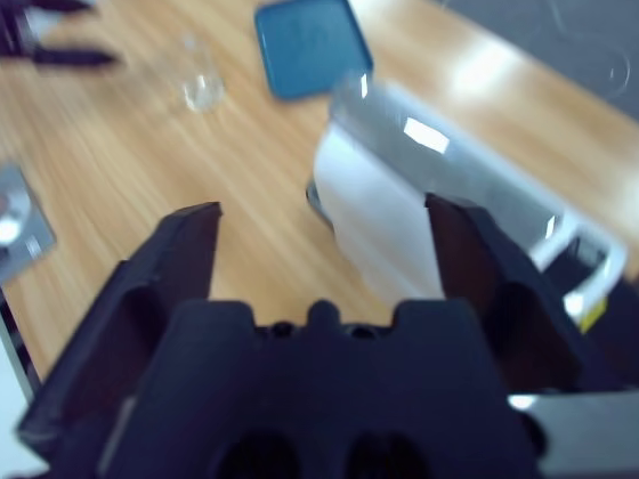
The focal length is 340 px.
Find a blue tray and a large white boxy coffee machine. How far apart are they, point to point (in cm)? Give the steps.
Blue tray: pixel (310, 39), depth ≈ 57.6 cm
Large white boxy coffee machine: pixel (387, 151), depth ≈ 22.4 cm
Difference across the image ≈ 27.0 cm
Depth difference = 57.6 − 22.4 = 35.2 cm
Total distance = √(difference across the image² + depth difference²) = √(27.0² + 35.2²) = 44.4 cm
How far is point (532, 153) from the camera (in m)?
0.452
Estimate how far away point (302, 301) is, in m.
0.409
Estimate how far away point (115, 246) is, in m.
0.465
